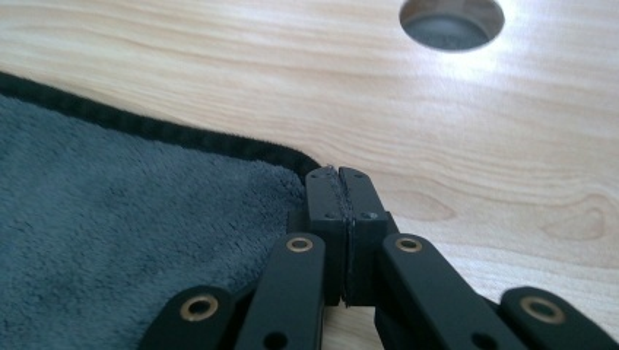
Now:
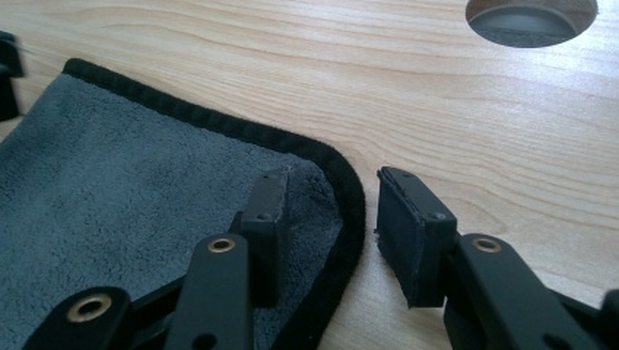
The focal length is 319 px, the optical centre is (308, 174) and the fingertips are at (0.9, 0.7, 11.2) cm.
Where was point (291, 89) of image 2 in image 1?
[242, 95]
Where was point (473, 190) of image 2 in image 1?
[424, 181]
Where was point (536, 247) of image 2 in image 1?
[480, 227]
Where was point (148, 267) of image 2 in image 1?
[113, 295]
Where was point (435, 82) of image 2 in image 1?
[380, 84]
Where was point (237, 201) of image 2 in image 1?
[207, 215]
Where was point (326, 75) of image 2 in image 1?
[276, 80]
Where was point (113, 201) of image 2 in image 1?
[58, 229]
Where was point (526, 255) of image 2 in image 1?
[472, 235]
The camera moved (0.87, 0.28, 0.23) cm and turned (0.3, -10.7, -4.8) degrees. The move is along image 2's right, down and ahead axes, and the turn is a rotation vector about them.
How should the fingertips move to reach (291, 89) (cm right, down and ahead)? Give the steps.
In image 1: (242, 95)
Lens distortion: small
With the camera's turn undone = (242, 95) rotated by (-0.3, 10.7, 4.8) degrees = (309, 96)
Shift in x = 309 − 291 = 18 px
Pixels from centre = 309 − 308 = 1 px
Depth = (focal length × move right − pixels from centre × move ahead) / shift = (319 × 0.87 − 1 × 0.23) / 18 = (277.53 − 0.23) / 18 = 277.3 / 18 = 15.4 cm
Right of the camera = (x − centre x) × depth / focal length = (291 − 308) × 15.4 / 319 = -0.8 cm
Down from the camera = (y − centre y) × depth / focal length = (89 − 174) × 15.4 / 319 = -4.1 cm
Offset = (right, down, depth) − fingertips = (-0.8, -4.1, 15.4) − (0.9, 0.7, 11.2) = (-1.7, -4.8, 4.2) cm
Between the fingers? no
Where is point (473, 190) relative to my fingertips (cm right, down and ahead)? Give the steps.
In image 1: (424, 181)
Lens distortion: small, but there's too little parallax to triangulate reliably
Estimated depth ≈ 11.1 cm
Right of the camera = (x − centre x) × depth / focal length = (473 − 308) × 11.1 / 319 = 5.7 cm
Down from the camera = (y − centre y) × depth / focal length = (190 − 174) × 11.1 / 319 = 0.6 cm
Offset = (right, down, depth) − fingertips = (5.7, 0.6, 11.1) − (0.9, 0.7, 11.2) = (4.8, -0.1, -0.1) cm
Between the fingers? maybe
